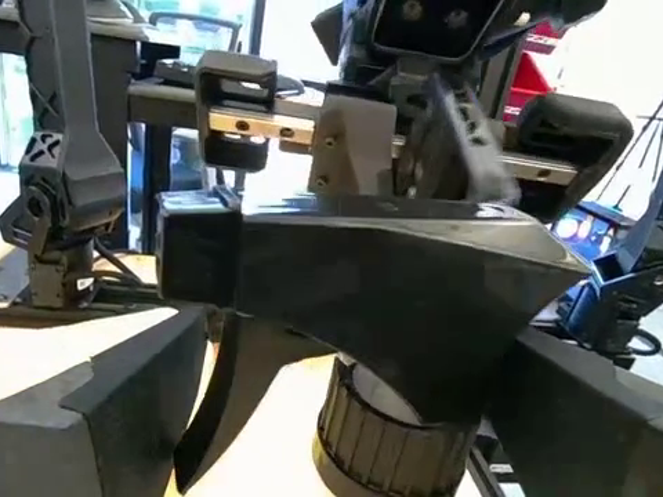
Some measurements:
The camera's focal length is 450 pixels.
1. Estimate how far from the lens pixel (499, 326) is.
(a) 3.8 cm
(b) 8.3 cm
b
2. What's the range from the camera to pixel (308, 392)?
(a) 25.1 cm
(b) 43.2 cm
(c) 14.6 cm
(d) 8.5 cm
b
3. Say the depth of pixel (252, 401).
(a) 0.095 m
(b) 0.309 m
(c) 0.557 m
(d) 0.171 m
a
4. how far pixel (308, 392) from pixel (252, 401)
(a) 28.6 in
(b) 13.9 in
b
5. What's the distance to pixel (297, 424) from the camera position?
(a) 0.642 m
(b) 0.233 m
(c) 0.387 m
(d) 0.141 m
c
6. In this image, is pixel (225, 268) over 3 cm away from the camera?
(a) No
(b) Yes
b
